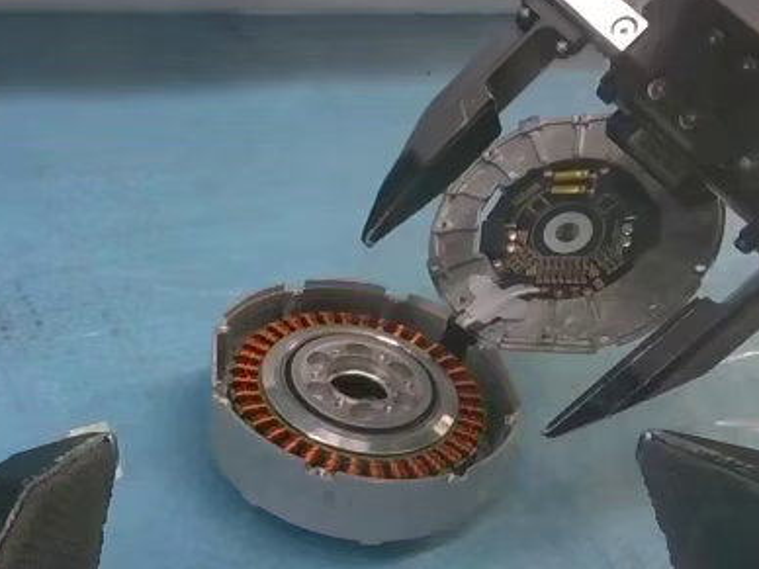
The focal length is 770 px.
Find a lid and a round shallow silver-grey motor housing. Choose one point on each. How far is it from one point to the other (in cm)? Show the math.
Lid: at (560, 249), depth: about 23.0 cm
Round shallow silver-grey motor housing: at (364, 429), depth: about 22.4 cm
Gap in the image plane: about 8.0 cm
Depth gap = 23.0 - 22.4 = 0.6 cm
Straight-line distance = sqrt(gap in the image plane^2 + depth gap^2) = sqrt(8.0^2 + 0.6^2) = 8.0 cm
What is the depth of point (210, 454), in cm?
25.0
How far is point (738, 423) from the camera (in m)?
0.299
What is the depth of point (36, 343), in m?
0.284
